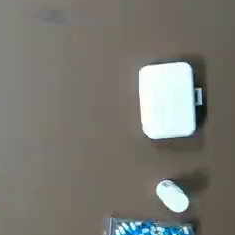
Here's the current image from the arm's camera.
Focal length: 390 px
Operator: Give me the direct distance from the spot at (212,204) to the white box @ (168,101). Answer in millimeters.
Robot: Best guess: 191 millimeters.
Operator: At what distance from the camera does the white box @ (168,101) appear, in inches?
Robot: Around 22.7 inches.
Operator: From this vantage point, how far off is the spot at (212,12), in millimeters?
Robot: It's about 609 millimeters away.
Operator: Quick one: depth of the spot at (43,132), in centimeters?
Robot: Somewhere near 58.4 centimeters.
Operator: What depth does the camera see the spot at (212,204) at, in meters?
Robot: 0.650 meters from the camera.
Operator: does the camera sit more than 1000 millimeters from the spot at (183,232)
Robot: nope
